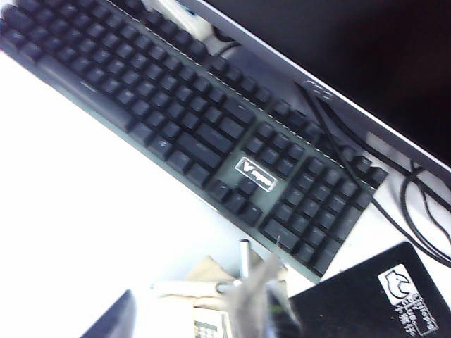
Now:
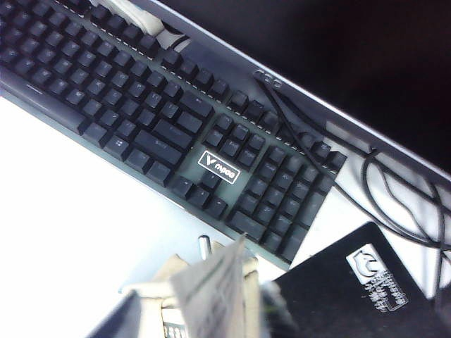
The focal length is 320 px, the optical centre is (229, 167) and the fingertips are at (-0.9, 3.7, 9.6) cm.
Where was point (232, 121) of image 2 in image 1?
[272, 129]
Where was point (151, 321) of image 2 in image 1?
[182, 319]
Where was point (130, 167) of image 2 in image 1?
[171, 167]
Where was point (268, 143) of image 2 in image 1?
[307, 153]
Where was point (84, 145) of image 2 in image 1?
[130, 143]
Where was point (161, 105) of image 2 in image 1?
[204, 109]
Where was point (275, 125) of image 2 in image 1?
[316, 136]
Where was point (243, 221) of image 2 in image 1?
[277, 229]
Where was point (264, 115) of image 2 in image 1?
[305, 125]
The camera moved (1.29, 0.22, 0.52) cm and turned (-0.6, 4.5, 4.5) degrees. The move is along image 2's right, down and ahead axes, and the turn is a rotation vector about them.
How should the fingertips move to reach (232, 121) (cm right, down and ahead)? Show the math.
Same point in image 1: (272, 129)
Lens distortion: small, but the parallax is too slight for a reliable depth
Estimated depth: about 32.8 cm
Right of the camera = (x - centre x) * depth / focal length = (232 - 229) * 32.8 / 320 = 0.3 cm
Down from the camera = (y - centre y) * depth / focal length = (121 - 167) * 32.8 / 320 = -4.7 cm
Offset = (right, down, depth) - fingertips = (0.3, -4.7, 32.8) - (-0.9, 3.7, 9.6) = (1.2, -8.4, 23.2) cm
Between the fingers? no
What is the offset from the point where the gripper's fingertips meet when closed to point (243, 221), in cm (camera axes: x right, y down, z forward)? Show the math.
Same point in image 1: (277, 229)
Lens distortion: small
Corrected for the turn = (277, 229) rotated by (0.6, -4.5, -4.5) degrees = (256, 222)
Disparity in x = 256 - 243 = 13 px
Pixels from centre = 256 - 229 = 27 px
Depth = (focal length * move right - pixels from centre * move ahead) / disparity = (320 * 1.29 - 27 * 0.52) / 13 = (412.8 - 14.04) / 13 = 398.76 / 13 = 30.7 cm
Right of the camera = (x - centre x) * depth / focal length = (243 - 229) * 30.7 / 320 = 1.3 cm
Down from the camera = (y - centre y) * depth / focal length = (221 - 167) * 30.7 / 320 = 5.2 cm
Offset = (right, down, depth) - fingertips = (1.3, 5.2, 30.7) - (-0.9, 3.7, 9.6) = (2.2, 1.5, 21.1) cm
Between the fingers? no
